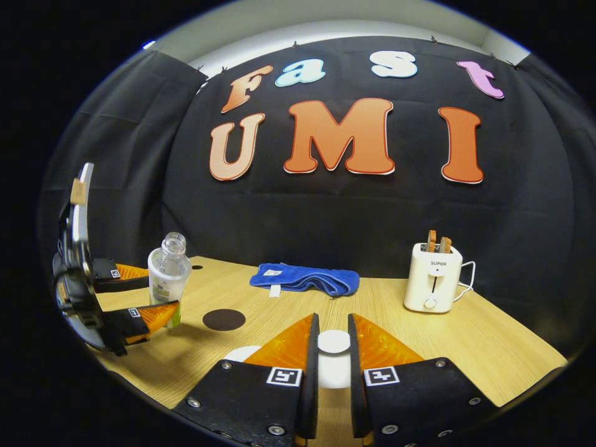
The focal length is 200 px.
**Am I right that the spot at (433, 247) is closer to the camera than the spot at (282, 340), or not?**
No

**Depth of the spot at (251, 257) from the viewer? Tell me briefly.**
The camera is 76.3 centimetres from the spot at (251, 257).

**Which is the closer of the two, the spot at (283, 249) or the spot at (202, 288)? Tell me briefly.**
The spot at (202, 288) is closer.

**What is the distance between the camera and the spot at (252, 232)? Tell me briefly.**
73.8 centimetres from the camera.

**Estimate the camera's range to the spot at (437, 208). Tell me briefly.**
Roughly 47.9 centimetres from the viewpoint.

